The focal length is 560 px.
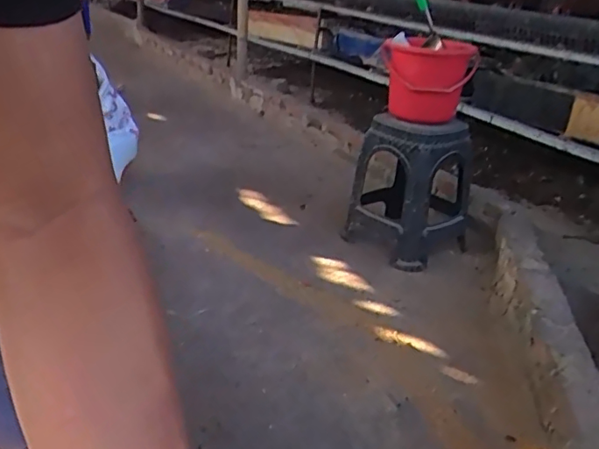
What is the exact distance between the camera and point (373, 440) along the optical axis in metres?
1.23

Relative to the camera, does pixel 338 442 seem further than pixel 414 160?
No

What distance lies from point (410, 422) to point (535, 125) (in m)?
1.58

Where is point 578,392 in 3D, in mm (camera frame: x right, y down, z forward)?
(603, 363, 1220)

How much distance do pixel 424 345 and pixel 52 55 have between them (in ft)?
4.78

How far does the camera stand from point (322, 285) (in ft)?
6.16

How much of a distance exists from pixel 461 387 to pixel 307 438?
17.12 inches

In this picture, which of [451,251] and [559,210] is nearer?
[451,251]

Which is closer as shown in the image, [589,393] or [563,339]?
[589,393]

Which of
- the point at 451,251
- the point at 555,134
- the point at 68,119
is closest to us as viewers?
the point at 68,119

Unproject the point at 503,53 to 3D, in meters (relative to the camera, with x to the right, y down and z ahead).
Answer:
(0.968, -0.810, 2.683)

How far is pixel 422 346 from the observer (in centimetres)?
155.3

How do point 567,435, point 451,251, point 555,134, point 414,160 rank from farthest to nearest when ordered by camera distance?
point 555,134, point 451,251, point 414,160, point 567,435

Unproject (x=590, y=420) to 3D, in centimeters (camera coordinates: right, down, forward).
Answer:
(60.1, 40.4, 116.6)

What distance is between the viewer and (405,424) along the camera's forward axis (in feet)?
4.19

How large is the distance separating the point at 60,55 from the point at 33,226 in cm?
7.4

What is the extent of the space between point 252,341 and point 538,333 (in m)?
0.76

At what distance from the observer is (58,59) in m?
0.23

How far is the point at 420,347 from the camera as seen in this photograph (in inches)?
60.98

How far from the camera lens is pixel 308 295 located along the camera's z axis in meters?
1.84

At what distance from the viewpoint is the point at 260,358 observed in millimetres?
1542

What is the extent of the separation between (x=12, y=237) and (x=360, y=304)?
1.54m

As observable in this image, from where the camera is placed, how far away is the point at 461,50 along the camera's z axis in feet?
5.77
